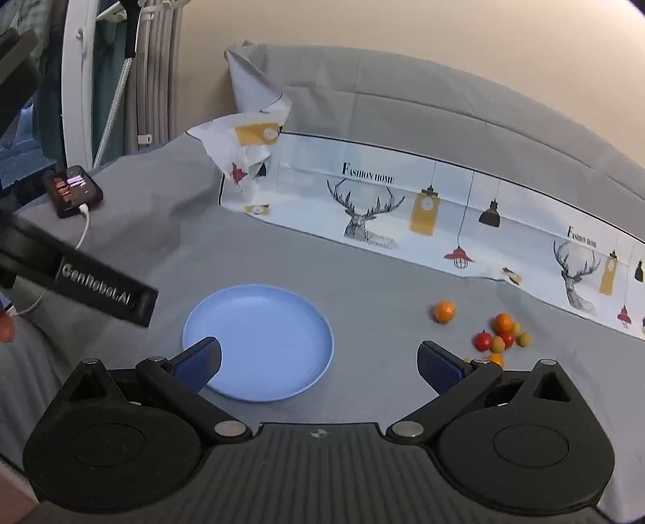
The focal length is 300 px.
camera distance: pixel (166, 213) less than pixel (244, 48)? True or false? True.
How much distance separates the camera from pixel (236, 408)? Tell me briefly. 0.305 meters.
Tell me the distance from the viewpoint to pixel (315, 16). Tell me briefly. Roughly 0.639 meters from the viewpoint.
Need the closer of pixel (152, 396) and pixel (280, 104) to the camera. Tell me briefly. Pixel (152, 396), I think.
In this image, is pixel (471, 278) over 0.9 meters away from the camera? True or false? False.
